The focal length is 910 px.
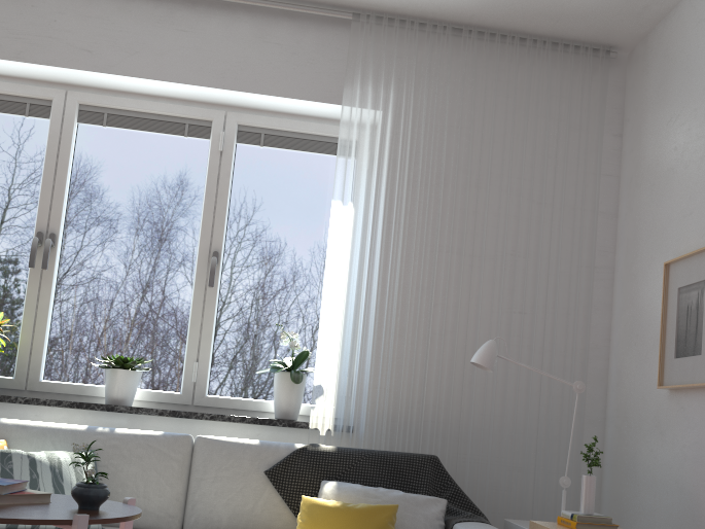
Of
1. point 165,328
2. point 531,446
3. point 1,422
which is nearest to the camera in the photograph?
point 1,422

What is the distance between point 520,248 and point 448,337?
0.55m

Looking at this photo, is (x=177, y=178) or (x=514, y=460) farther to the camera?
(x=177, y=178)

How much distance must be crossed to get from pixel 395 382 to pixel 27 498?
2081 millimetres

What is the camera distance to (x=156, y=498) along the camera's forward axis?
3.65m

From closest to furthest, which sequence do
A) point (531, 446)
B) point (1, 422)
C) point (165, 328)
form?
1. point (1, 422)
2. point (531, 446)
3. point (165, 328)

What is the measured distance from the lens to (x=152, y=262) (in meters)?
4.47

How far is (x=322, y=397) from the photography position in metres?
4.12

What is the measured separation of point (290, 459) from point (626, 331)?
1.65 metres

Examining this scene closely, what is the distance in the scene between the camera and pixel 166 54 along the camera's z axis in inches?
172

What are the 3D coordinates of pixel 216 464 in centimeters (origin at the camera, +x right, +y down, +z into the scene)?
(-56, 82, 373)

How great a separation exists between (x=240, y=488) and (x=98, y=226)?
1542mm

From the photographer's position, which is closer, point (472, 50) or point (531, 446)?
point (531, 446)

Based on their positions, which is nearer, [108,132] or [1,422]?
[1,422]

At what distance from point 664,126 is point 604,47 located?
2.18 ft

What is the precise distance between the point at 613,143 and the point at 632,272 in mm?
721

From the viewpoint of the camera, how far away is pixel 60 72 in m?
4.39

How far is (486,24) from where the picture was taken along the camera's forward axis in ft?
14.6

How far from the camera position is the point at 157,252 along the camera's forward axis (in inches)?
176

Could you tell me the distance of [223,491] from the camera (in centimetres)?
368

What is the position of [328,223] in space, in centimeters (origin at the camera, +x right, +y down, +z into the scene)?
(-12, -20, 458)

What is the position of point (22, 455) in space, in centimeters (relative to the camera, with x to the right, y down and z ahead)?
(-123, 71, 343)

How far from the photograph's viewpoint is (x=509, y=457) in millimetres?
4129
